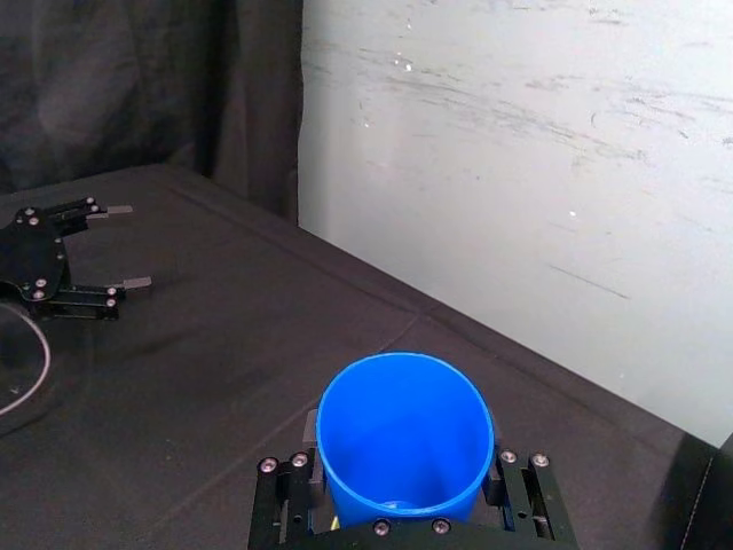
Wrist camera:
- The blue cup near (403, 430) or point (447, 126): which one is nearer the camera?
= blue cup near (403, 430)
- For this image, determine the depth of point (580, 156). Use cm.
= 58.5
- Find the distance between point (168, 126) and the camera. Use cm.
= 74.0
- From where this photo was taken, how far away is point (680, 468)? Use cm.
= 34.4
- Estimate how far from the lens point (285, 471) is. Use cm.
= 15.2
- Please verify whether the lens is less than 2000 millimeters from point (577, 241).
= Yep
